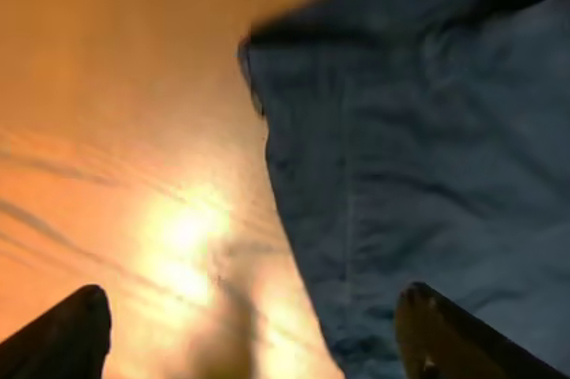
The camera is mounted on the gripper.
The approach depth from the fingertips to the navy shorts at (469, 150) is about 8 inches.
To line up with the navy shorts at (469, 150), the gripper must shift right.
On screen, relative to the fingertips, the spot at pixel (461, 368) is lower.
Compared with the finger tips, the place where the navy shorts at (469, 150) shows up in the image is higher.
